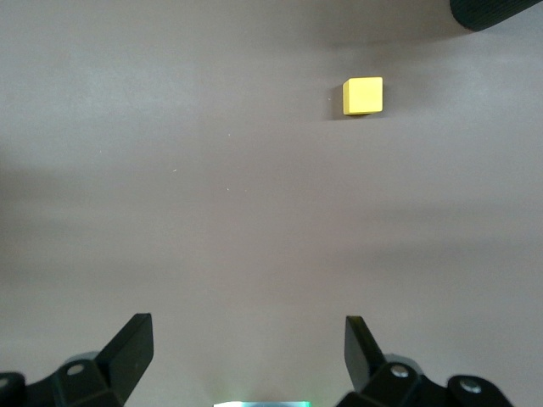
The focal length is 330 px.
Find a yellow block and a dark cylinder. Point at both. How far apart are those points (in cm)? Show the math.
Yellow block: at (362, 92), depth ~ 48.4 cm
Dark cylinder: at (476, 14), depth ~ 46.3 cm
Difference in the image plane ~ 18.9 cm
Depth difference = 48.4 - 46.3 = 2.1 cm
Total distance = sqrt(difference in the image plane**2 + depth difference**2) = sqrt(18.9**2 + 2.1**2) = 19.0 cm
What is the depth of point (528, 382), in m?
0.63
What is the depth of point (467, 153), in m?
0.55
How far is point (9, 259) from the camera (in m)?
0.60
